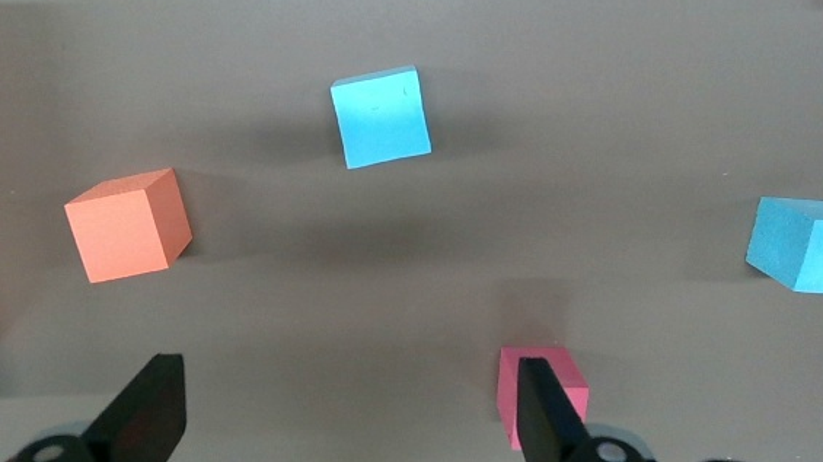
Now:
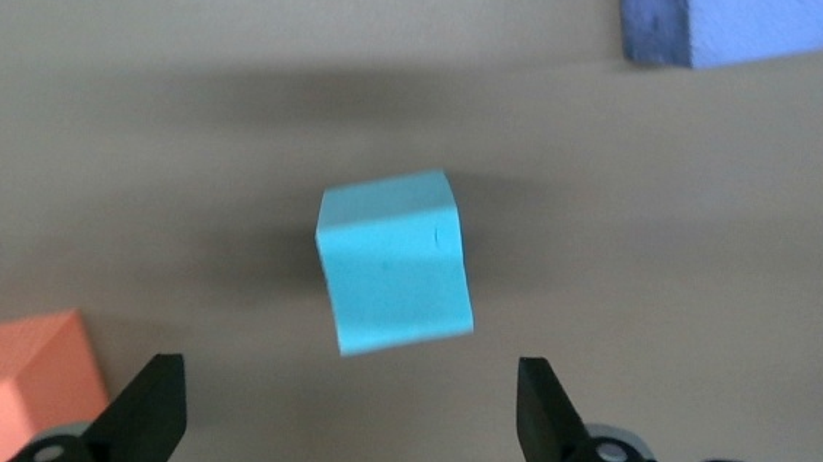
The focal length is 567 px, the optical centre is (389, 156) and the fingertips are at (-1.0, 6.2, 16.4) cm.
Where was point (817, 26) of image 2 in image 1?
out of view
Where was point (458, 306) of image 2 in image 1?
[420, 136]
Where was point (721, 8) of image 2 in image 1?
out of view
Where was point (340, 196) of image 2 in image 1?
[346, 79]
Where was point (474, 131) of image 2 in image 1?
[434, 39]
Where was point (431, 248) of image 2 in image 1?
[402, 96]
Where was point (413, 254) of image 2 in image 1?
[390, 100]
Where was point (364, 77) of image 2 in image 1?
[361, 3]
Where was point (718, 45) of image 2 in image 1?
out of view
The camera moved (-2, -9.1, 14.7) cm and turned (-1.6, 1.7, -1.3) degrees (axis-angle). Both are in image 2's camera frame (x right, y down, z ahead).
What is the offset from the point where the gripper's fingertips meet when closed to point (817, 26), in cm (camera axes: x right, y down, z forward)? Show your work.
Match in image 1: out of view, so can't triangulate
Estimated depth ≈ 22.4 cm
Right of the camera ≈ 17.2 cm
Down from the camera ≈ -5.2 cm
From the fingertips = (right, down, depth) − fingertips = (17.2, -5.2, 22.4) − (-1.0, 6.2, 16.4) = (18.2, -11.4, 6.0) cm
Between the fingers? no
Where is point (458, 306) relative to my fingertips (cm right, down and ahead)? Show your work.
Match in image 1: (420, 136)
Lens distortion: small
With the camera's turn undone = (420, 136) rotated by (1.6, -1.7, 1.3) degrees = (404, 121)
Disparity in y = 121 − 306 = -185 px
Pixels from centre = 121 − 156 = -35 px
Depth = (focal length × move down − pixels from centre × move ahead) ÷ disparity = (567 × (-9.1) − (-35) × 14.7) ÷ (-185) = (-5159.7 − (-514.5)) ÷ (-185) = -4645.2 ÷ (-185) = 25.1 cm
Right of the camera = (x − centre x) × depth ÷ focal length = (458 − 389) × 25.1 ÷ 567 = 3.1 cm
Down from the camera = (y − centre y) × depth ÷ focal length = (306 − 156) × 25.1 ÷ 567 = 6.6 cm
From the fingertips = (right, down, depth) − fingertips = (3.1, 6.6, 25.1) − (-1.0, 6.2, 16.4) = (4.1, 0.4, 8.7) cm
Between the fingers? no
